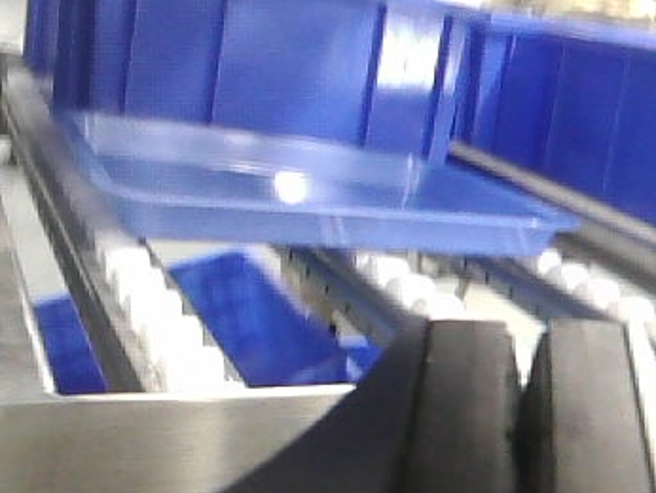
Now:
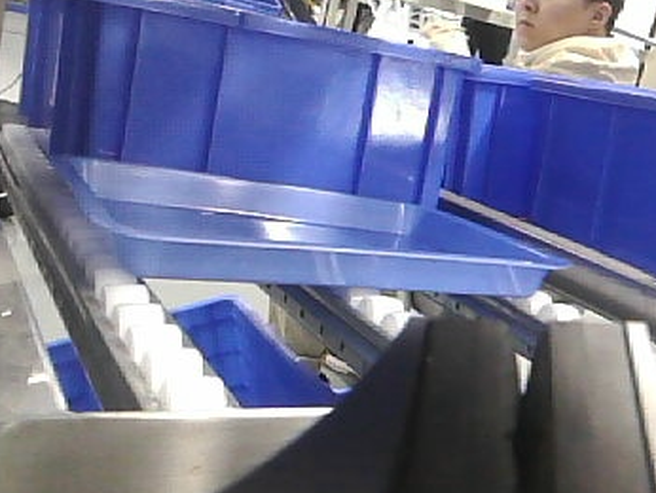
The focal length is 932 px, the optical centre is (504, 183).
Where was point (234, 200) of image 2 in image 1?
[238, 155]
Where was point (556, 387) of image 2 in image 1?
on the gripper
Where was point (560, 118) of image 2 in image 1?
[571, 69]
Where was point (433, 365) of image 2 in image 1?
on the gripper
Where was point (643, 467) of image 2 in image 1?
on the gripper
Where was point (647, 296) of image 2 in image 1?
out of view
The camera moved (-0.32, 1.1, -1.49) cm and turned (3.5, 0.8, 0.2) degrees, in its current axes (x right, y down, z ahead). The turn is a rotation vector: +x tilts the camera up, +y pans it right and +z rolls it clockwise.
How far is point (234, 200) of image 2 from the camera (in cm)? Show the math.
In image 1: (238, 155)
Lens distortion: small
Without the rotation = (238, 155) rotated by (-3.5, -0.8, -0.2) degrees = (224, 213)
Disparity in y = 213 - 200 = 13 px
Pixels from centre = 213 - 183 = 30 px
Depth = (focal length × move down - pixels from centre × move ahead) / disparity = (932 × 1.1 - 30 × (-1.49)) / 13 = (1025.2 - (-44.7)) / 13 = 1069.9 / 13 = 82.3 cm
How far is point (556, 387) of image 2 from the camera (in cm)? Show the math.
In image 1: it moves with the camera, so can't triangulate
Depth by eye ≈ 9.7 cm
